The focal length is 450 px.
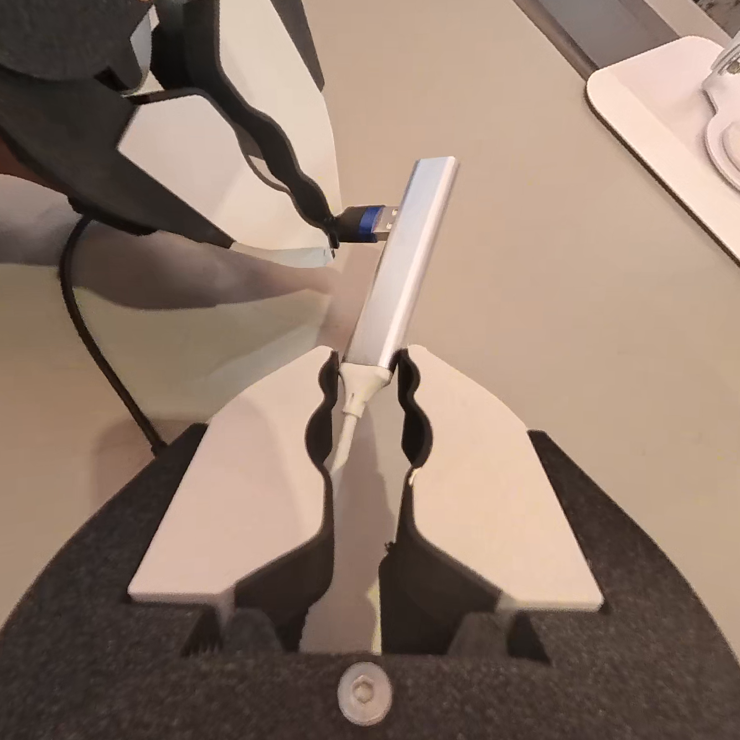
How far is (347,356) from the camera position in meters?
0.13

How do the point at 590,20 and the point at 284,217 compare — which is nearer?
the point at 284,217

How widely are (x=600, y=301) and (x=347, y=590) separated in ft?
0.65

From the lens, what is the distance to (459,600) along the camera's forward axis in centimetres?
6.6

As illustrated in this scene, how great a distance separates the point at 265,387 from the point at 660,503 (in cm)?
19.8

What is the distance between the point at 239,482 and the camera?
0.08 m

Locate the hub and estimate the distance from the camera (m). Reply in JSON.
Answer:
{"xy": [403, 264], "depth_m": 0.142}

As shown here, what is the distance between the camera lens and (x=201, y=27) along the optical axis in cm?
12.3

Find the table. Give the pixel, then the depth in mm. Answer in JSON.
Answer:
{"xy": [612, 419], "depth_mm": 219}

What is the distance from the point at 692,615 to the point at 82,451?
7.31 inches

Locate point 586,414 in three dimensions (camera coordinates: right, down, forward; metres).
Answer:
(0.105, 0.023, 0.217)

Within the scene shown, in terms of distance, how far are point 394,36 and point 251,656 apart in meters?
0.35

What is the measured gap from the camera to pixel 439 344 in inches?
8.48

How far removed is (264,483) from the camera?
0.261 ft

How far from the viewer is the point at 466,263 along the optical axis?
0.24 meters

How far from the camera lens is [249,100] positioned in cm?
13.3

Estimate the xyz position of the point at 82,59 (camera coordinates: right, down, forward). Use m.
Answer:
(-0.062, -0.066, 0.097)
